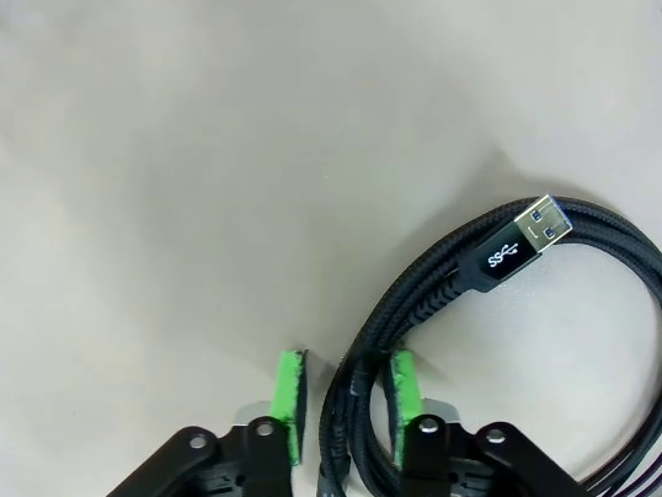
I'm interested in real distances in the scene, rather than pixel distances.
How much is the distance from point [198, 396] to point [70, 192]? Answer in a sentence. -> It comes to 9.6 centimetres.
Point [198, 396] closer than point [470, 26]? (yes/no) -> No.
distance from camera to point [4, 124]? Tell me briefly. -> Roughly 13.9 centimetres.
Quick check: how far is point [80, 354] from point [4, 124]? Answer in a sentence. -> The distance is about 10.3 centimetres.
